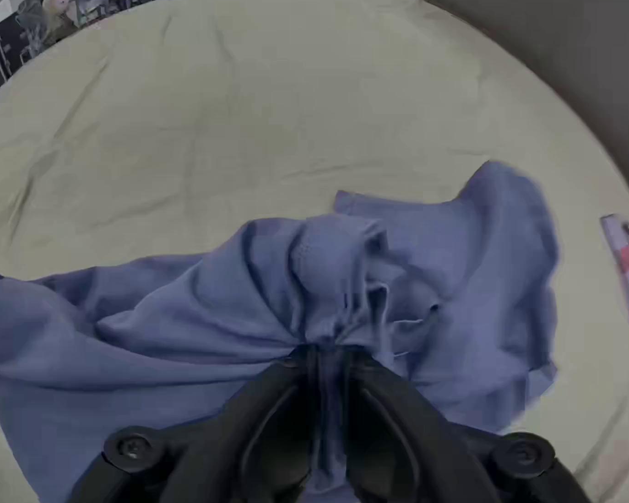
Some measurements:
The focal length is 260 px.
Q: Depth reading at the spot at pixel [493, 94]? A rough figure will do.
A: ~31 centimeters
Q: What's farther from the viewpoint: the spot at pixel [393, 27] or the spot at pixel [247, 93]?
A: The spot at pixel [393, 27]
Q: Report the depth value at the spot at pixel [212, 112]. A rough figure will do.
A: ~22 centimeters
